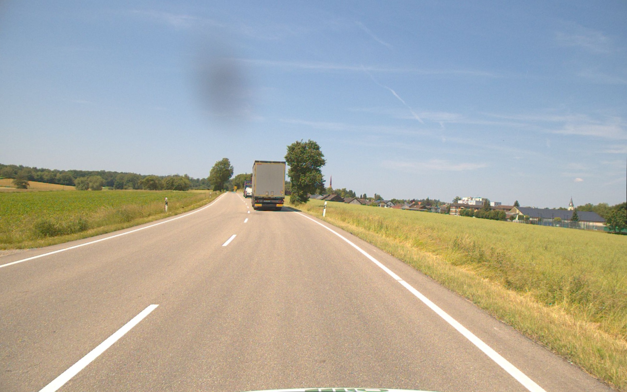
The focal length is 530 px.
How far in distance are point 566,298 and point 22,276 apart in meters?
9.59

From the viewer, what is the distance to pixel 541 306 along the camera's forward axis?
7961 mm

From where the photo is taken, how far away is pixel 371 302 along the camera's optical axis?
24.9ft

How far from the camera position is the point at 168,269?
10.4 meters

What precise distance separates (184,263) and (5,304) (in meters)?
4.50

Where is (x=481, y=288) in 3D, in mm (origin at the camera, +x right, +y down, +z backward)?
(2782, 1553, -9006)

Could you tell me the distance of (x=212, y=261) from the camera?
11825 mm

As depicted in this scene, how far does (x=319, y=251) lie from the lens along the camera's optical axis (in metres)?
14.2

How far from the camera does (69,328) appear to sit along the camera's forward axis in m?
5.92

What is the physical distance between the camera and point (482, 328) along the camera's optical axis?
612 centimetres

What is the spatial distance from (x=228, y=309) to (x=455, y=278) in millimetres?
4432

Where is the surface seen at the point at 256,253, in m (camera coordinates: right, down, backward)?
(-1.60, 1.48, -13.58)

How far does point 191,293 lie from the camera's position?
8.10 meters

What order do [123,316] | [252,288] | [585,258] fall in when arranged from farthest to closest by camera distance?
[585,258]
[252,288]
[123,316]

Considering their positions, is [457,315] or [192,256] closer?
[457,315]

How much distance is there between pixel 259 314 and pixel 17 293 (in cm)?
402

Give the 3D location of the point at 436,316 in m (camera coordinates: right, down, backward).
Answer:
(1.50, 1.50, -6.71)

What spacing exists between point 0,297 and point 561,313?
837cm

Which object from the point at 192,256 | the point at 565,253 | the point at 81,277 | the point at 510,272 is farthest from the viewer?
the point at 565,253

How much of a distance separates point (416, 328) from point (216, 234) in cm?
1380

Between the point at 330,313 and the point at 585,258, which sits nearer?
the point at 330,313

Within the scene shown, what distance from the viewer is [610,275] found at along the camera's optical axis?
14.2 metres

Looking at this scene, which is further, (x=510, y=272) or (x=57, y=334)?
(x=510, y=272)
